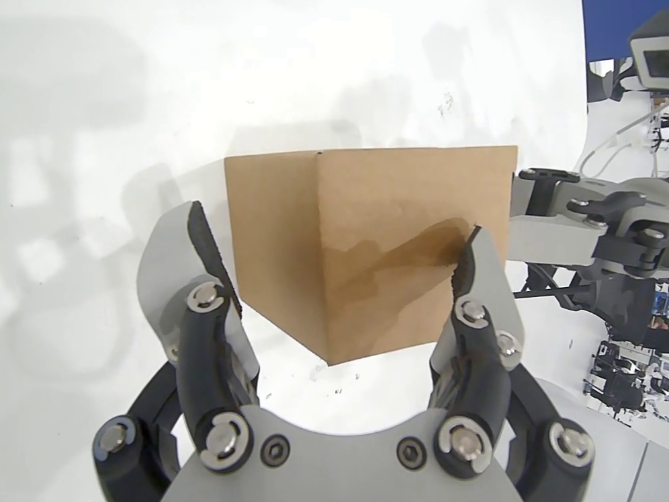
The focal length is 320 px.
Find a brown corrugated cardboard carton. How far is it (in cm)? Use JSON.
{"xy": [349, 245], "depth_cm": 10.5}
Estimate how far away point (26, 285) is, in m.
0.119
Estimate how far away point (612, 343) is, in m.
5.738
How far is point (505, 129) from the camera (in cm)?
36.5
